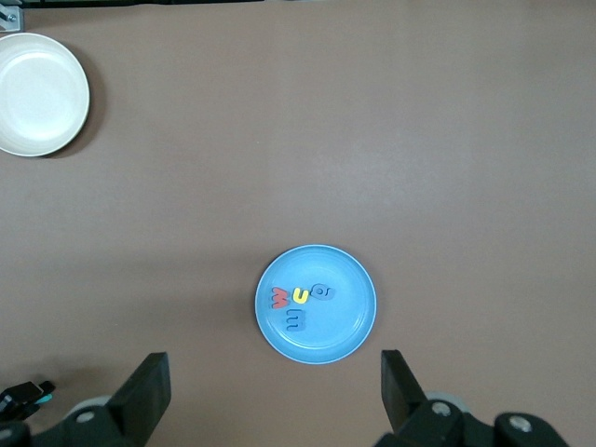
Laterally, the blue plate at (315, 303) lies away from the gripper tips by 4.0 cm right.
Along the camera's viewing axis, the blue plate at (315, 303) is 60.7 cm out.
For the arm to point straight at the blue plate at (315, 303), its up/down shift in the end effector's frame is 12.2 cm down.
